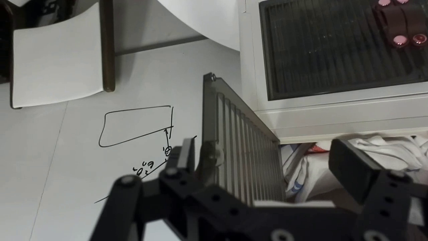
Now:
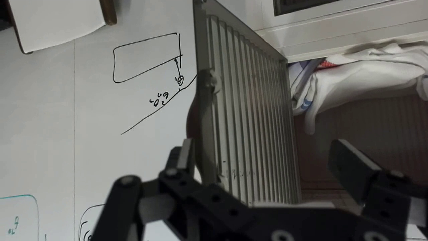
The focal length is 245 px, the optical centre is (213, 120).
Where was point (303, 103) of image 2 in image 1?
[293, 186]
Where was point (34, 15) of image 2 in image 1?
[35, 75]
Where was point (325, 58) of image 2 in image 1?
[315, 143]
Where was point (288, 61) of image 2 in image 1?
[280, 142]
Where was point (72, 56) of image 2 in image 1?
[61, 116]
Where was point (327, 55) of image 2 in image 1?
[316, 140]
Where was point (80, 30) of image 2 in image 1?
[76, 93]
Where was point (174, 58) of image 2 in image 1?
[165, 128]
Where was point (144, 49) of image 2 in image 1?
[137, 117]
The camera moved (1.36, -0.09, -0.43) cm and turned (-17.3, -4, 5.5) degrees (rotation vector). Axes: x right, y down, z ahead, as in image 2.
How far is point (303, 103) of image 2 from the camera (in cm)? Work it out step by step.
In image 1: (293, 186)
Lens distortion: small
Corrected for the turn = (293, 186) rotated by (17.3, 4, -5.5) degrees = (312, 103)
Shift in x = 312 - 303 = 9 px, too small to triangulate
Depth ~ 38.0 cm
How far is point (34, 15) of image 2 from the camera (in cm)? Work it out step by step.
In image 1: (35, 75)
Lens distortion: small
Corrected for the turn = (35, 75) rotated by (17.3, 4, -5.5) degrees = (38, 14)
Shift in x = 38 - 34 = 4 px, too small to triangulate
Depth ~ 85.7 cm
